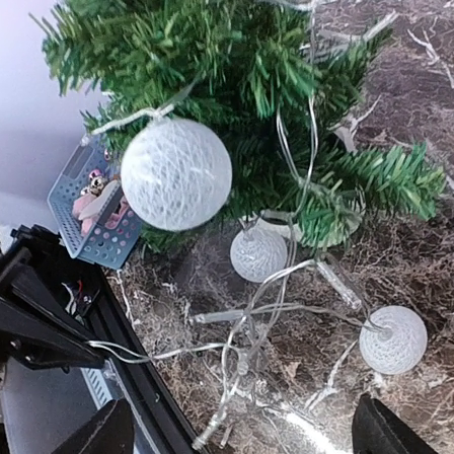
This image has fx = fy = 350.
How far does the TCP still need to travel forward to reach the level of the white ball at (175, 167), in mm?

The white ball at (175, 167): 69 millimeters.

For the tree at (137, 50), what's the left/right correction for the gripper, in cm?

It comes to 4.5 centimeters to the left.

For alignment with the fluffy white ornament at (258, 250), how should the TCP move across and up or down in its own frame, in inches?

You'd move 0.5 inches to the right and 1.6 inches down.

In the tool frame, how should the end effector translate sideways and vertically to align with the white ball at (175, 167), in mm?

The sideways and vertical offset from the gripper's axis to the white ball at (175, 167) is 26 millimeters to the left and 57 millimeters up.

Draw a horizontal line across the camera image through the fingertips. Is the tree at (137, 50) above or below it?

In the camera image, the tree at (137, 50) is above the fingertips.

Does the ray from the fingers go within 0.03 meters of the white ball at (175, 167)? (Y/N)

N

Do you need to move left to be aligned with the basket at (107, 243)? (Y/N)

Y

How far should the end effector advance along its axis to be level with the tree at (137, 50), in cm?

Estimated 8.8 centimeters.

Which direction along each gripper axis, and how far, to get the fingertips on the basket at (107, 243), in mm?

The fingertips will meet the basket at (107, 243) after a gripper-frame move of 193 millimeters to the left, 115 millimeters down and 363 millimeters forward.

